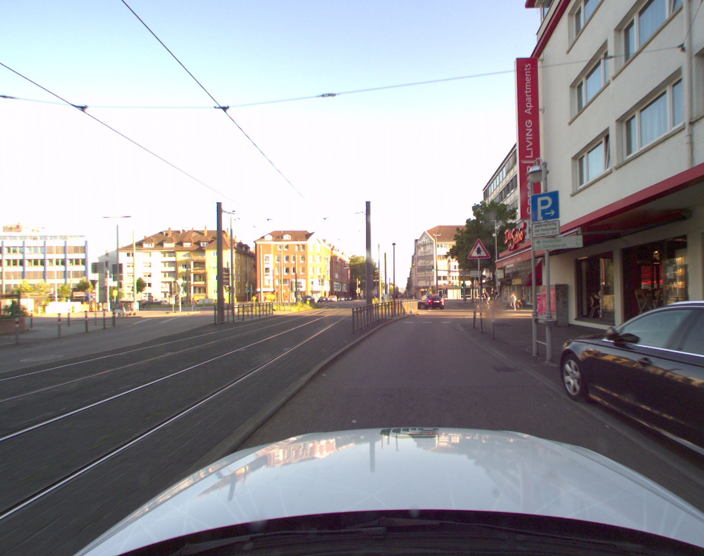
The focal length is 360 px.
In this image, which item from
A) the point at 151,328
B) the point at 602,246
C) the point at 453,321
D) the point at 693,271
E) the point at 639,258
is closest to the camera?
the point at 693,271

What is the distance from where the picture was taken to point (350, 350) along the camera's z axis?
9983mm

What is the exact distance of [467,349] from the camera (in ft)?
30.4

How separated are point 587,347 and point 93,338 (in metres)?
18.2

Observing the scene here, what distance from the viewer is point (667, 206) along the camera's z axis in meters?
7.23

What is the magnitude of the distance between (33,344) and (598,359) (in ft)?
57.7

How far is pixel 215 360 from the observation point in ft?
28.9

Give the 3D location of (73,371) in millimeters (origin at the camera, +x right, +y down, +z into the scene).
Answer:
(-5603, 1911, 8243)

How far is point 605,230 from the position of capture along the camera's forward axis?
7.70 metres

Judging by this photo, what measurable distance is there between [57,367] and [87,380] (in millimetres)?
2321

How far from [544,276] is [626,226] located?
7.33 meters

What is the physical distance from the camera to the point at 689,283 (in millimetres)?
7270

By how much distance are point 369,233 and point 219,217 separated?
8.02 meters

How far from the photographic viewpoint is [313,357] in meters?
8.53

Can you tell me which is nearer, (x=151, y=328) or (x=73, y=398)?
(x=73, y=398)

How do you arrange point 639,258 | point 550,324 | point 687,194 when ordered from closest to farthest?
point 687,194
point 639,258
point 550,324

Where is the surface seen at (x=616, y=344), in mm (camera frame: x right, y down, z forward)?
(2959, 738, 3599)

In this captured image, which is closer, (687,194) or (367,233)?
(687,194)

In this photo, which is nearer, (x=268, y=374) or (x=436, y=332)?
(x=268, y=374)

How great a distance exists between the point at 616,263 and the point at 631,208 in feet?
11.6

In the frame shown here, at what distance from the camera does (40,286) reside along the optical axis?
89.9 metres

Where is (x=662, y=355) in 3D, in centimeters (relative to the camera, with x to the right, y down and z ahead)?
(281, 69, 284)

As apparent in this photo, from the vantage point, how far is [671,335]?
2.89 m
